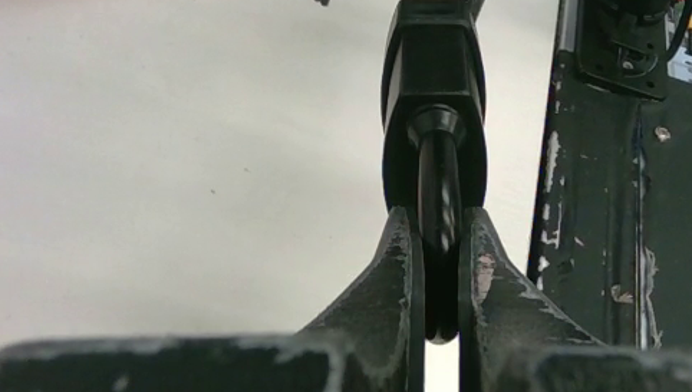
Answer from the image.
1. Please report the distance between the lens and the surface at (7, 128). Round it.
34cm
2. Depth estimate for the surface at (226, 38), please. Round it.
39cm
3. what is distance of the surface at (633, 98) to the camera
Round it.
41cm
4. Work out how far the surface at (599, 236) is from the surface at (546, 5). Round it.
20cm
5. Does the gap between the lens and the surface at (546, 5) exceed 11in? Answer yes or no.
Yes
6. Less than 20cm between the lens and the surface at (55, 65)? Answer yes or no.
No
